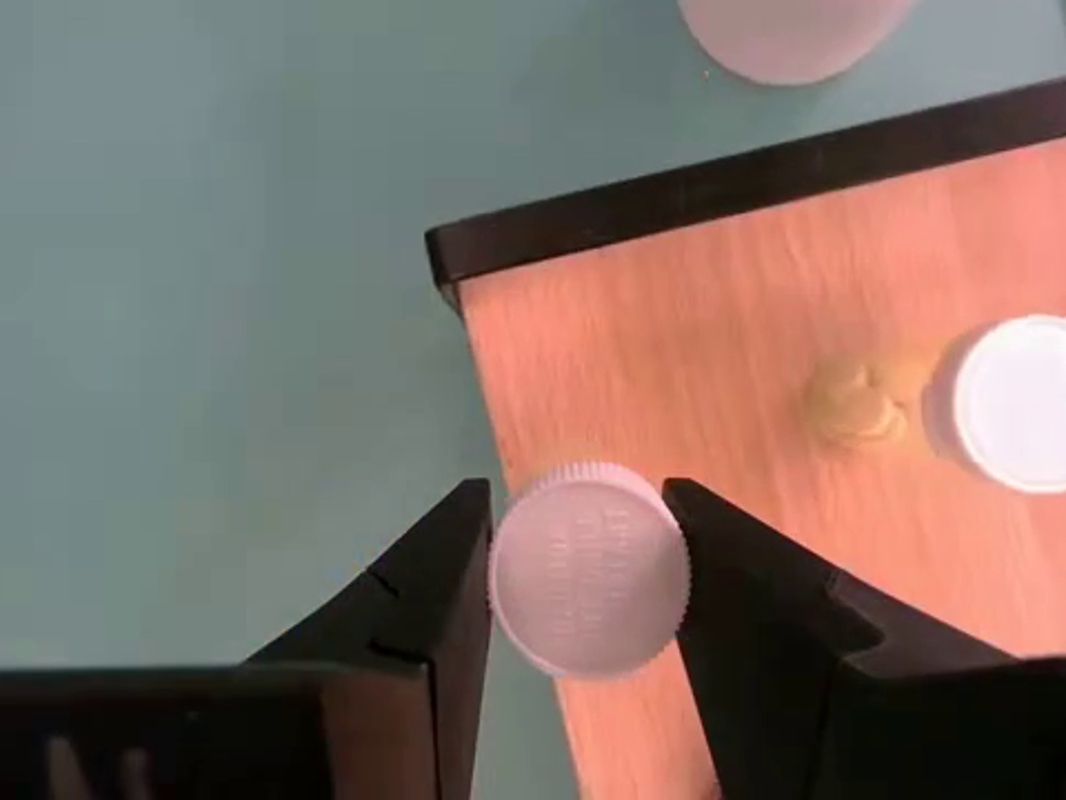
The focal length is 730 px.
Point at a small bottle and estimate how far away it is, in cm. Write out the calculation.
Location: (585, 570)
Opposite edges: (589, 463), (589, 676)
Size in the image = 676 - 463 = 213 px
Physical size ≈ 2.7 cm
Depth = focal length * physical size / size in the image = 730 * 2.7 / 213 = 9.3 cm
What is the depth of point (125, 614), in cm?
31.1
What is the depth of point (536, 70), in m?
0.313
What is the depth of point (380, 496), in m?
0.311
